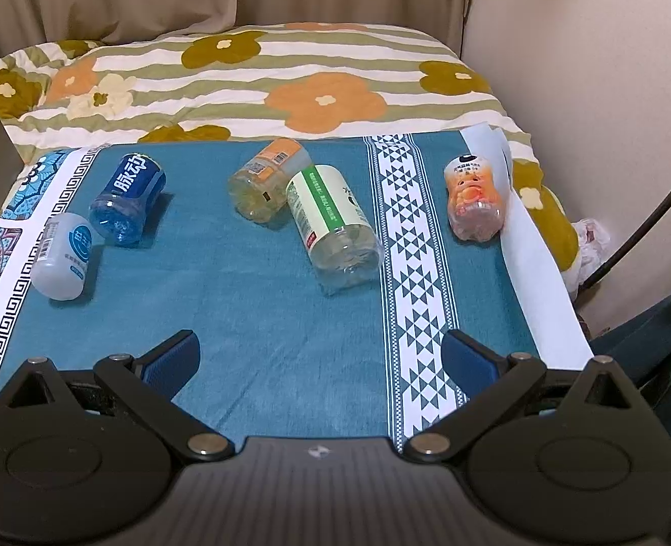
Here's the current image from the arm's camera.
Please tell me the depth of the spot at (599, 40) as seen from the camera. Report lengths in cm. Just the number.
57.3
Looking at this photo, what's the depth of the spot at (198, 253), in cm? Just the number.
36.4
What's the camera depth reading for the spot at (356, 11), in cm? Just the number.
123.4
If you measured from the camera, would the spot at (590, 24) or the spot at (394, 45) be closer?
spot at (590, 24)
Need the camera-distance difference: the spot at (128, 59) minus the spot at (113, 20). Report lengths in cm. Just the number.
-15.3
